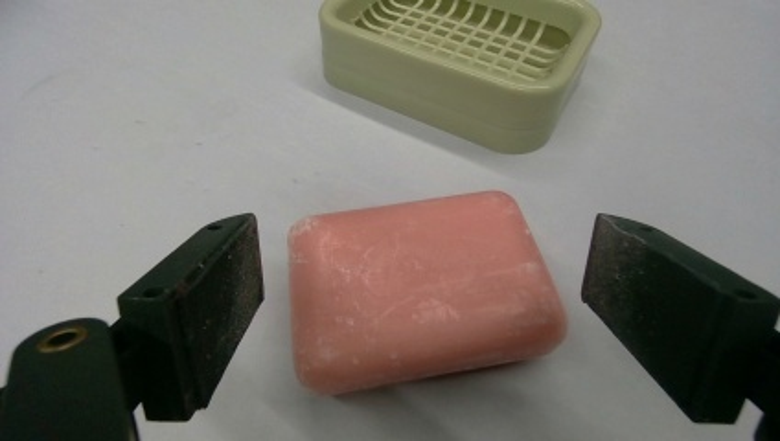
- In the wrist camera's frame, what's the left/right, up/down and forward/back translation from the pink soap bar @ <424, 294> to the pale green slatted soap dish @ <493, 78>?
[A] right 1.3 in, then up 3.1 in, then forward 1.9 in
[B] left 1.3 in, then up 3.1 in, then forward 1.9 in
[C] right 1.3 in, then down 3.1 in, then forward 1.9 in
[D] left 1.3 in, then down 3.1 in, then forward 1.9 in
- [A]
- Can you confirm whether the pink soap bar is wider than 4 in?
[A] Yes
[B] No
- [B]
